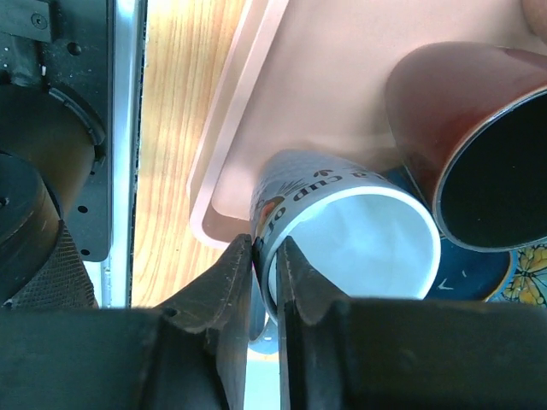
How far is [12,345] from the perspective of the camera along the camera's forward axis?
0.03m

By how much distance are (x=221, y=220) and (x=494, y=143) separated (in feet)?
0.49

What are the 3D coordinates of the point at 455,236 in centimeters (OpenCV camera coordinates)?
(6.5, 1.1, 13.2)

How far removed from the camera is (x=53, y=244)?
0.12m

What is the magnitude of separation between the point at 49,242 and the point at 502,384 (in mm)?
122

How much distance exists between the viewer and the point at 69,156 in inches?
6.71

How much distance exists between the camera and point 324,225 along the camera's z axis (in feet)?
0.58

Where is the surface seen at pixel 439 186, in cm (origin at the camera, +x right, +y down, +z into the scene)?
(5.2, -0.6, 11.6)

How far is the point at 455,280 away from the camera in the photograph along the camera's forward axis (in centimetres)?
21.3

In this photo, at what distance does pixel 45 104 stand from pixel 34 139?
27mm

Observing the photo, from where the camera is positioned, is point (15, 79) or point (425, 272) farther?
point (15, 79)

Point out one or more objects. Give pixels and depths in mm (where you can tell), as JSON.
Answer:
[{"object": "grey-blue printed mug", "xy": [349, 231], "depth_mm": 172}, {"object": "dark brown mug", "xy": [502, 128]}, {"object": "pink tray", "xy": [315, 102], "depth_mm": 188}]

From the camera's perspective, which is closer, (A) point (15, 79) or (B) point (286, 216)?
(B) point (286, 216)

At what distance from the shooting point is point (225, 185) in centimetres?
21.7

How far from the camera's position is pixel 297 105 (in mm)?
188

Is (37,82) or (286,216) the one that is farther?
(37,82)

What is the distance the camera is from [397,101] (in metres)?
0.16

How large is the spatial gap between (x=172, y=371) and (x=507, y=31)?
0.20m
